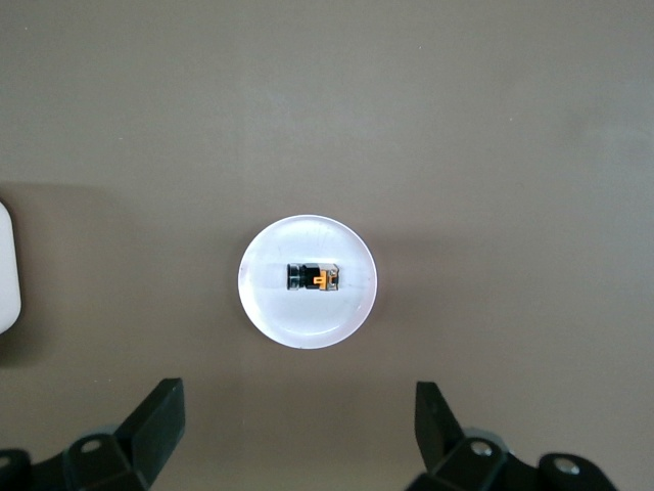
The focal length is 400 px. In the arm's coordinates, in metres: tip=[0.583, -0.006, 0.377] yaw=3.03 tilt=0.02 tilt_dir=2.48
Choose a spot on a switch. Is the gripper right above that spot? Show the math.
Switch: at (314, 277)
Going straight down, the gripper lands at: (315, 257)
Error right in the picture ~ -0.002 m
Error up in the picture ~ -0.028 m
Picture right, in the arm's axes = (cos(yaw), sin(yaw)) = (cos(3.03), sin(3.03)) = (-0.994, 0.111)
Picture up, in the arm's axes = (-sin(yaw), cos(yaw)) = (-0.111, -0.994)
Move = error right * picture right + error up * picture up = -0.002 * (-0.994, 0.111) + (-0.028) * (-0.111, -0.994) = (0.005, 0.028) m
Goal = tip + move = (0.583, -0.006) + (0.005, 0.028) = (0.588, 0.022) m
Distance to move = sqrt(0.005**2 + 0.028**2) = 0.028 m
Lined up (within 0.02 m)? 0.028 >= 0.02, so no
